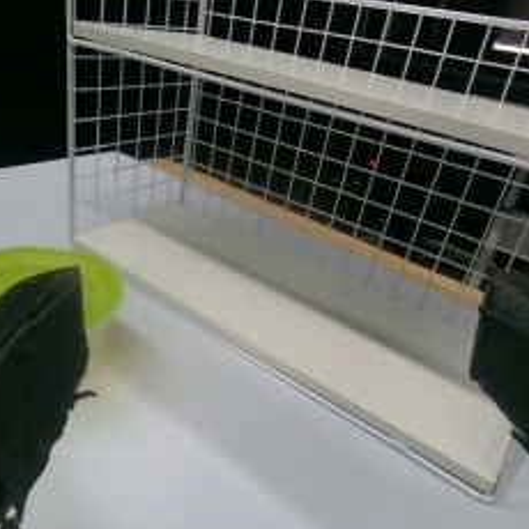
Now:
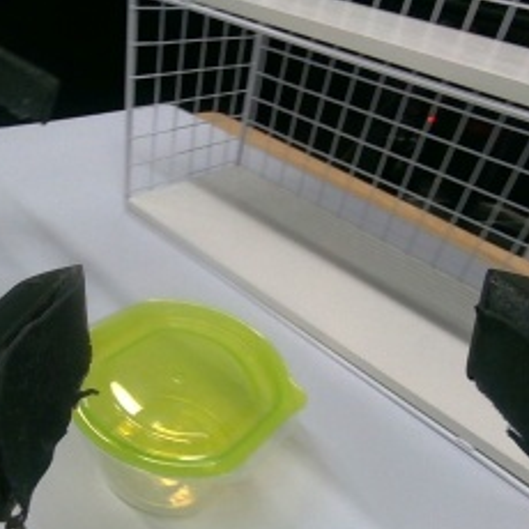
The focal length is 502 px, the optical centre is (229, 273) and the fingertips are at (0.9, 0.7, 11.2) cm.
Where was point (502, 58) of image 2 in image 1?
[439, 101]
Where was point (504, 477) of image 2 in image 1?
[435, 471]
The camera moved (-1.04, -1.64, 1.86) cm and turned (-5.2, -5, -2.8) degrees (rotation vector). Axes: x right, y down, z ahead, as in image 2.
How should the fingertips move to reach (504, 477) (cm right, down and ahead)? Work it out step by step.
Match in image 1: (435, 471)
Lens distortion: small
Without the rotation = (435, 471) rotated by (5.2, 5, 2.8) degrees = (471, 437)
Shift in y = 437 - 477 = -40 px
Pixels from centre = 437 - 273 = 164 px
Depth = (focal length * move down - pixels from centre * move ahead) / shift = (502 * (-1.64) - 164 * 1.86) / (-40) = (-823.28 - 305.04) / (-40) = -1128.32 / (-40) = 28.2 cm
Right of the camera ≈ 15.7 cm
Down from the camera ≈ 11.6 cm
Offset = (right, down, depth) - fingertips = (15.7, 11.6, 28.2) - (0.9, 0.7, 11.2) = (14.8, 10.9, 17.0) cm
If I closed now, would that point be between the fingertips? no
